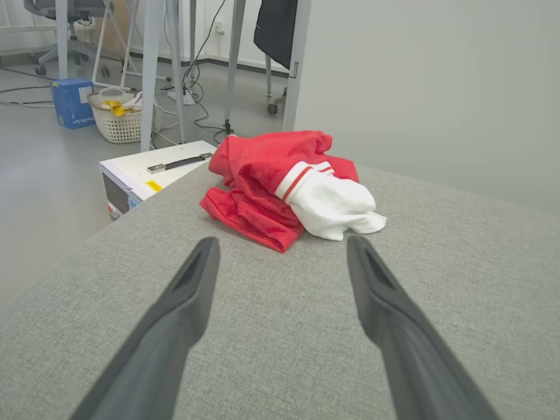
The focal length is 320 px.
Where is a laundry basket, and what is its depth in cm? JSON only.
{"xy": [117, 126], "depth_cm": 116.4}
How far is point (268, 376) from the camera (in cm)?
19.7
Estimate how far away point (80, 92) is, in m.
1.244
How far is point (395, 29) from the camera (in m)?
0.559
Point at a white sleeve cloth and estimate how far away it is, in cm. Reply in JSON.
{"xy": [330, 200], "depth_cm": 28.9}
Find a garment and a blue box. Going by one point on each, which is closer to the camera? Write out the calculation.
Garment: pixel (295, 187), depth ≈ 26.9 cm
Blue box: pixel (71, 89), depth ≈ 121.5 cm
Compare the depths: 26.9 < 121.5
Closer to the camera: garment
